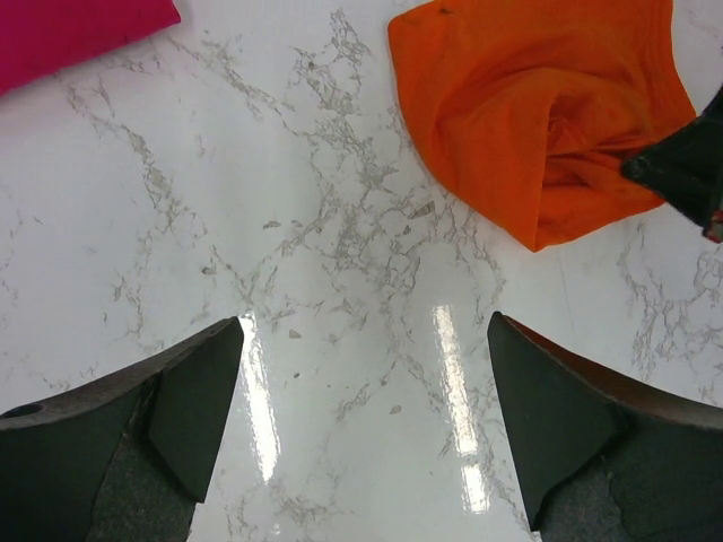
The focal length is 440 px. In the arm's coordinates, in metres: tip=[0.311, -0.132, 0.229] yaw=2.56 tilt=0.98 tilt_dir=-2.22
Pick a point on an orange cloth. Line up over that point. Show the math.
Orange cloth: at (528, 96)
Going straight down, the gripper lands at: (339, 320)
Offset right in the image ≈ 0.126 m
Offset up in the image ≈ 0.154 m
Image right, in the arm's axes = (cos(yaw), sin(yaw)) = (cos(2.56), sin(2.56)) = (-0.836, 0.549)
Image up, in the arm's axes = (-sin(yaw), cos(yaw)) = (-0.549, -0.836)
Move = offset right × image right + offset up × image up = 0.126 × (-0.836, 0.549) + 0.154 × (-0.549, -0.836) = (-0.190, -0.060) m
Target = tip + move = (0.311, -0.132) + (-0.190, -0.060) = (0.121, -0.192) m
Distance to move = √((-0.190)² + (-0.060)²) = 0.199 m
Already lined up (within 0.02 m)? 0.199 ≥ 0.02, so no
